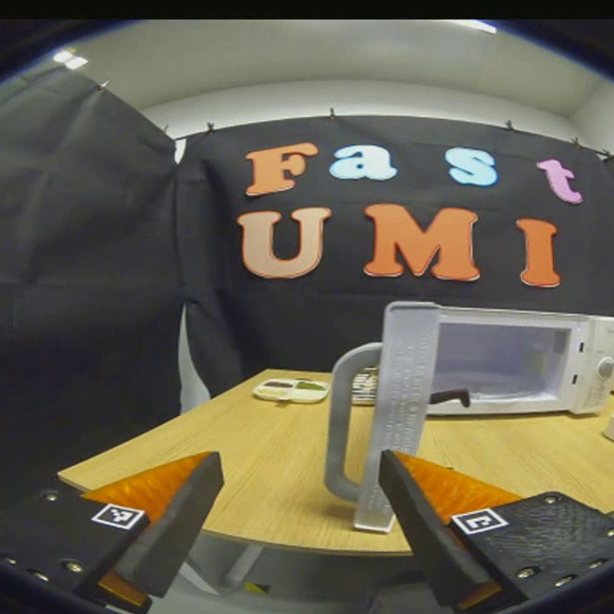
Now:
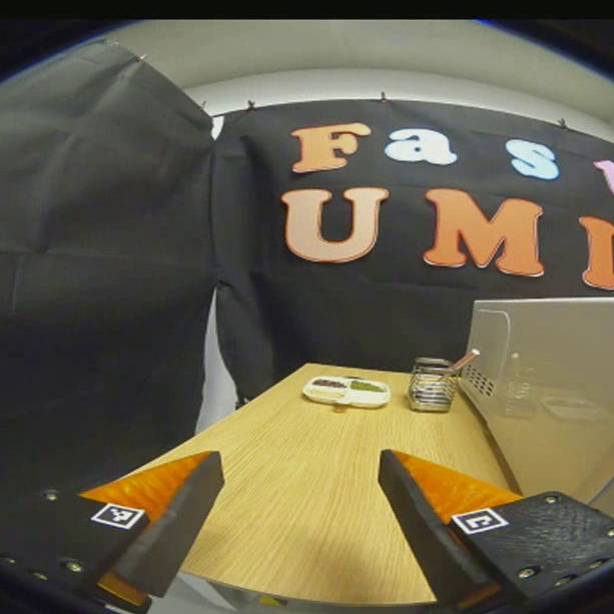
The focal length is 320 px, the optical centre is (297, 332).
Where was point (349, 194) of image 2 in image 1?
[296, 215]
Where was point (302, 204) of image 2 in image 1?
[256, 226]
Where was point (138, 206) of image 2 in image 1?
[111, 236]
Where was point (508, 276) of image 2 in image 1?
[444, 282]
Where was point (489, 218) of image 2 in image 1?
[424, 229]
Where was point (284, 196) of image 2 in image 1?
[240, 219]
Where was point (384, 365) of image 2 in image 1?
[334, 367]
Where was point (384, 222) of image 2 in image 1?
[327, 239]
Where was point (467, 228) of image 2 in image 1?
[403, 240]
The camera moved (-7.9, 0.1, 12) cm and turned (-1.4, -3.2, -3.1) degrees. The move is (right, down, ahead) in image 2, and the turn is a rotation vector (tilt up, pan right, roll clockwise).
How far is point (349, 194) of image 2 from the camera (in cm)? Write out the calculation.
Same point in image 1: (296, 215)
Lens distortion: too large to triangulate
Estimated depth ≈ 88.2 cm
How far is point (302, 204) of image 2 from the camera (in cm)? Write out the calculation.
Same point in image 1: (256, 226)
Lens distortion: too large to triangulate
Estimated depth ≈ 93.7 cm
